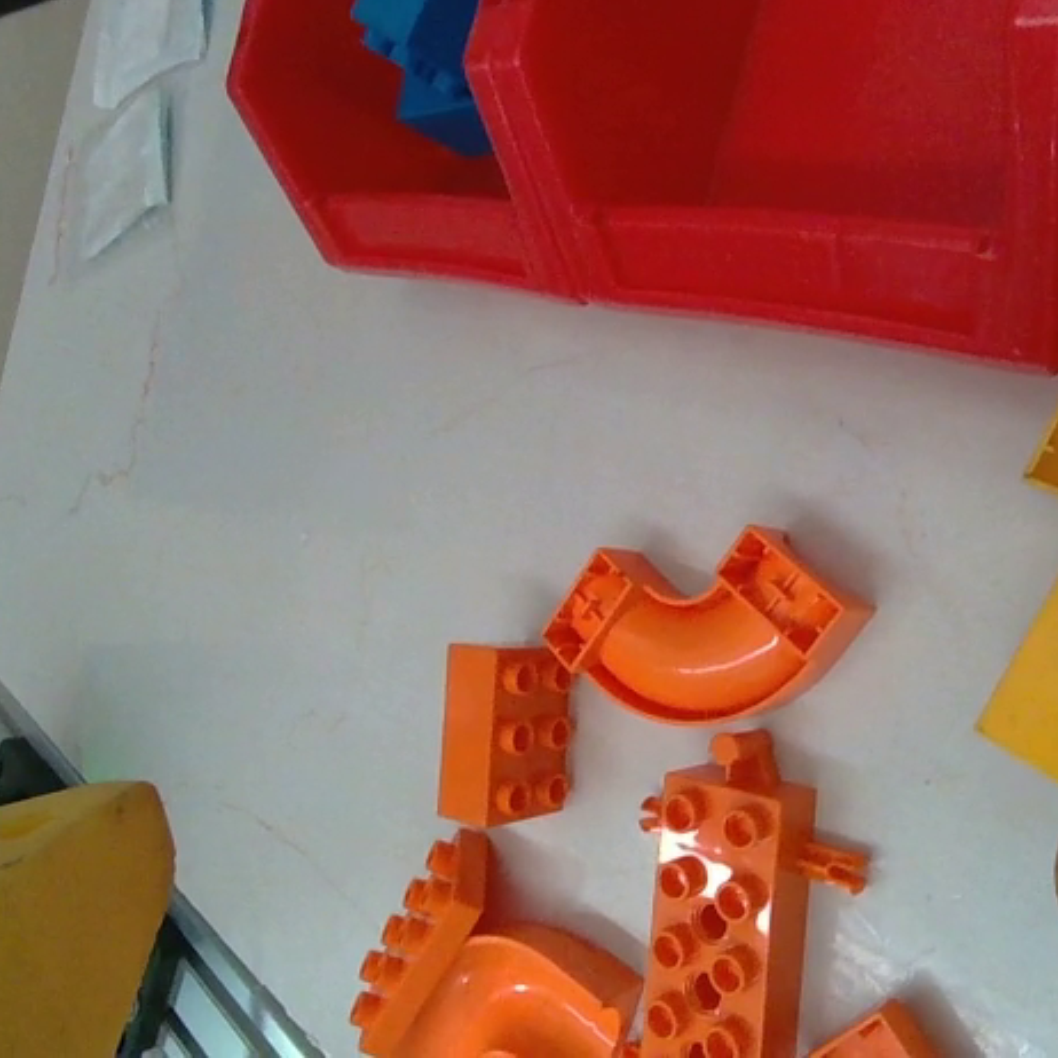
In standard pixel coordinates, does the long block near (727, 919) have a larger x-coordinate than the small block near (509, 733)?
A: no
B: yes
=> B: yes
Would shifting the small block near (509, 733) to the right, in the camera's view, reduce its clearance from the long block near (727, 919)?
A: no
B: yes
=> B: yes
